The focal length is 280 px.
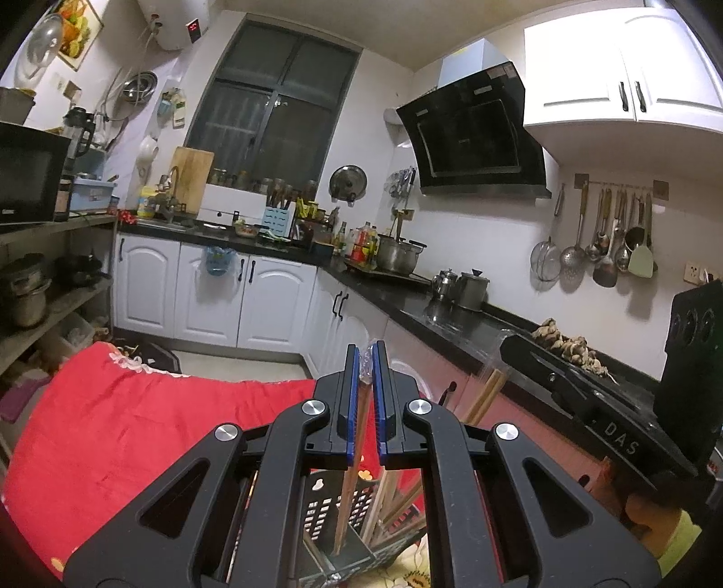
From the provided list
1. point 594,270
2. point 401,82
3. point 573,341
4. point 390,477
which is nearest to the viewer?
point 390,477

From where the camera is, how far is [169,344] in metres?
1.40

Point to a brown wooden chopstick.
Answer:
[350,480]

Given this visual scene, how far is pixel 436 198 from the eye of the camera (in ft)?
5.47

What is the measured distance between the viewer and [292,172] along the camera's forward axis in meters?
2.05

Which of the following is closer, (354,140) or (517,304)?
(517,304)

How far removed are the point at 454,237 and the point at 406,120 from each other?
2.526ft

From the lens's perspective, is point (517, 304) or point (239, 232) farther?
point (239, 232)

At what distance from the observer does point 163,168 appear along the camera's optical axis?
1531 millimetres

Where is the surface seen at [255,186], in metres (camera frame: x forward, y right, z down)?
(1.929, -0.811, -0.779)

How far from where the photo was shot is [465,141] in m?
1.18

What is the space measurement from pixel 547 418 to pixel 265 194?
2.13m

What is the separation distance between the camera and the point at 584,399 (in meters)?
0.09

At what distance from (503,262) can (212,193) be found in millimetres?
1942

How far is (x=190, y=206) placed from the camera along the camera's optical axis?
1679 mm

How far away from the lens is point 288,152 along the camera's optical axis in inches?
79.34

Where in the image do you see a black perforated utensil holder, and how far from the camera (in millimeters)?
(326, 511), 211 millimeters

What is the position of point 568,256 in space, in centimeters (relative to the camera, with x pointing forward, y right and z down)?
(83.6, 78.3, -11.8)

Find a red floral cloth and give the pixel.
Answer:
(136,434)

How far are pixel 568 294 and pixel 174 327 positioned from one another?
6.569 ft
